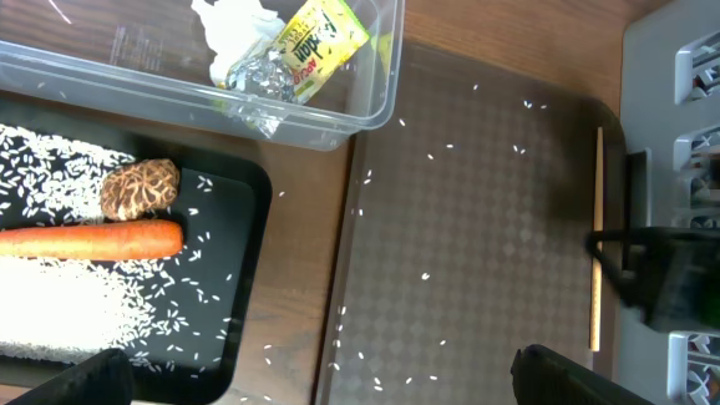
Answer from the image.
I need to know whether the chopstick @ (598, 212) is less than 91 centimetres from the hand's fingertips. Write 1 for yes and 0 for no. 1
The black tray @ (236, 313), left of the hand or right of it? Left!
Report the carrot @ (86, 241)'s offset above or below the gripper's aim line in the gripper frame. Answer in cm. In the end effector's frame, the vertical correction needed to align with the carrot @ (86, 241) is 6.8 centimetres down.
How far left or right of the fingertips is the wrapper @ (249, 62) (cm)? Around 5.8 centimetres to the left.
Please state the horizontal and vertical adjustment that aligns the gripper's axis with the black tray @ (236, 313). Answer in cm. The gripper should go 7.2 centimetres to the left and 13.7 centimetres down.
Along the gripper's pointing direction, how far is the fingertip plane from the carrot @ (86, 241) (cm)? 18.8 centimetres from the fingertips.
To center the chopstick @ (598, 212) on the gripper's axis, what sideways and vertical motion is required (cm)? The sideways and vertical offset from the gripper's axis to the chopstick @ (598, 212) is 28.8 centimetres to the right and 10.2 centimetres down.
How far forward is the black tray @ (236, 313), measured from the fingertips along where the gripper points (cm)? It's 19.3 centimetres.
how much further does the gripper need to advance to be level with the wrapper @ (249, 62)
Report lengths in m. 0.268 metres.
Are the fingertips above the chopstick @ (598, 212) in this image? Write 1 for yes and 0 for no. 0.
